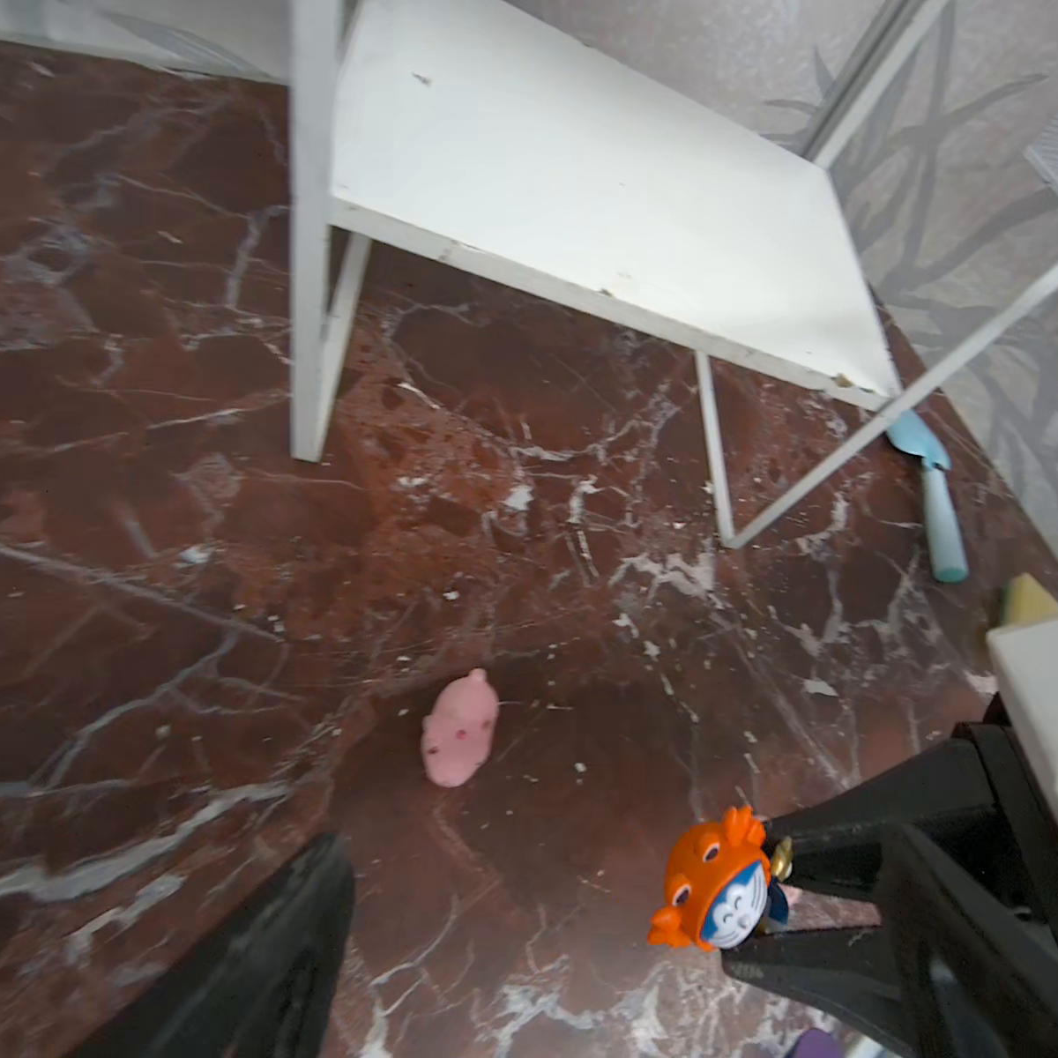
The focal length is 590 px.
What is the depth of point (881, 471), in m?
0.572
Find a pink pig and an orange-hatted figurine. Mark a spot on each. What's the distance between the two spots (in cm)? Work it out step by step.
Pink pig: pixel (463, 714), depth ≈ 27.7 cm
Orange-hatted figurine: pixel (721, 875), depth ≈ 15.7 cm
Difference in the image plane ≈ 9.9 cm
Depth difference = 27.7 − 15.7 = 12.0 cm
Total distance = √(difference in the image plane² + depth difference²) = √(9.9² + 12.0²) = 15.6 cm
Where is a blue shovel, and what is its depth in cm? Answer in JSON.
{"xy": [950, 567], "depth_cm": 51.8}
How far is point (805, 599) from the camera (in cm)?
45.3
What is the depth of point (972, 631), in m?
0.519
